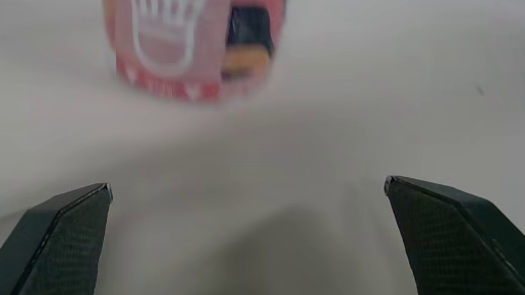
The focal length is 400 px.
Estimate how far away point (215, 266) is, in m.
0.10
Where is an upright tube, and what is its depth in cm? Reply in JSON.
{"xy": [195, 8], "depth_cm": 12.3}
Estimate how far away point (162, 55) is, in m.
0.13
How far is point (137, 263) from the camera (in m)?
0.10
